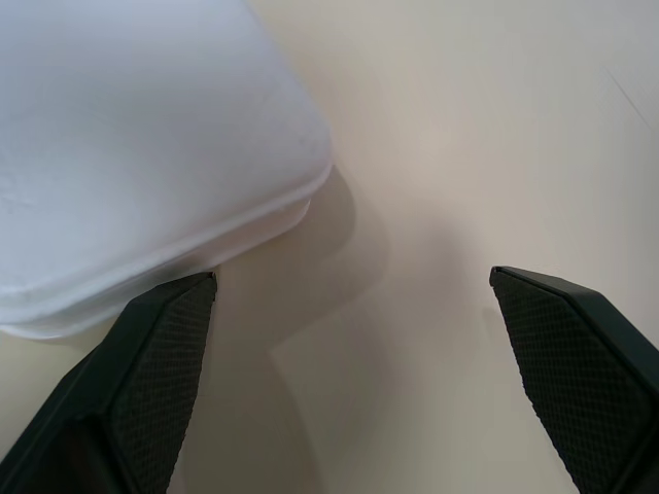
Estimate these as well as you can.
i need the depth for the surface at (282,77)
9.6 cm.
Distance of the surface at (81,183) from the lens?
The depth is 7.4 cm.
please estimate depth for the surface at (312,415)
9.4 cm, roughly.
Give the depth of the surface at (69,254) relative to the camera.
It's roughly 7.0 cm from the lens.
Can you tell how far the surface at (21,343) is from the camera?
I'd say 7.5 cm.
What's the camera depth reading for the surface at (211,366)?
Around 9.0 cm.
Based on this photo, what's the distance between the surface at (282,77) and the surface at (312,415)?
It's about 8.0 cm.
